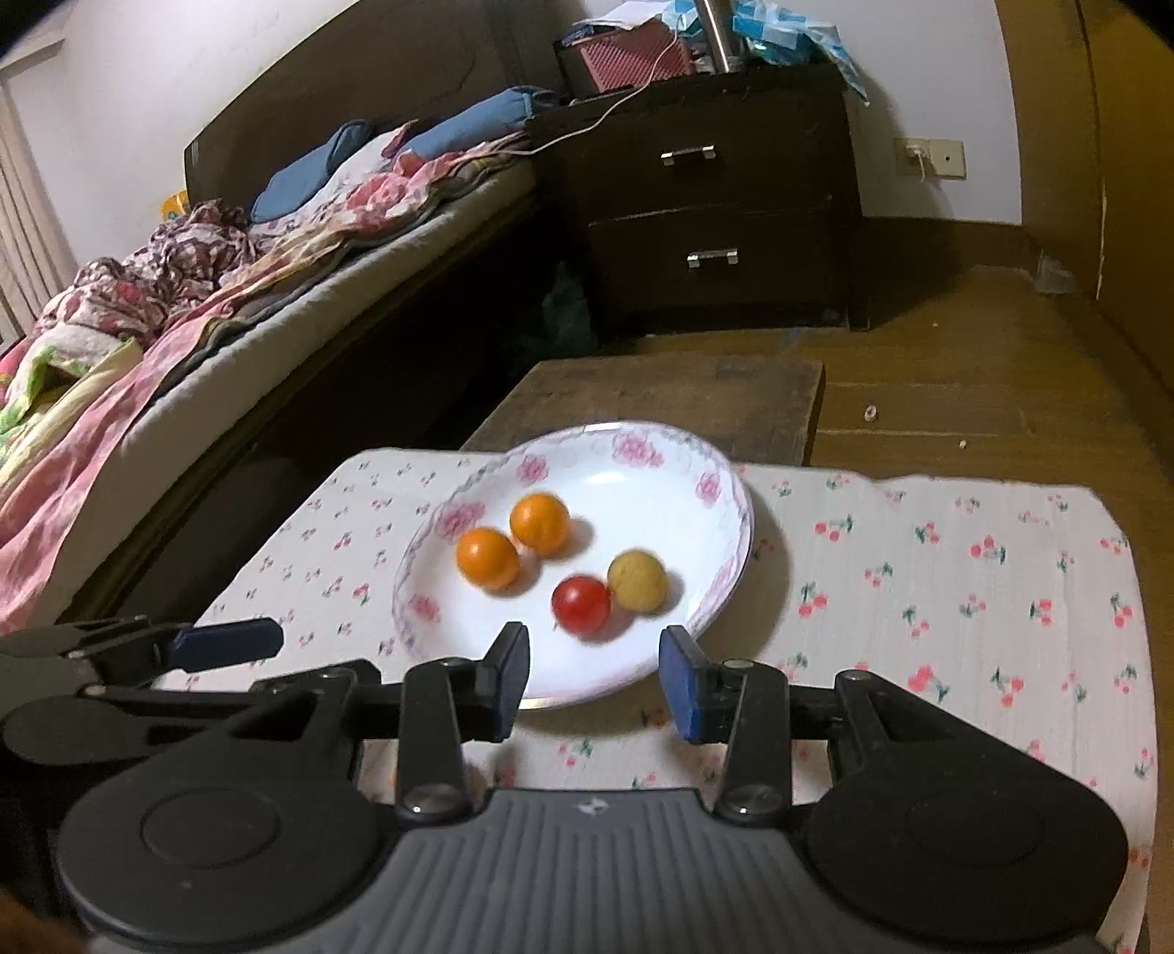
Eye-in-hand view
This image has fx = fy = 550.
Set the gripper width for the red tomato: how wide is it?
2.7 centimeters
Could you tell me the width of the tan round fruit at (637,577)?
2.5 centimeters
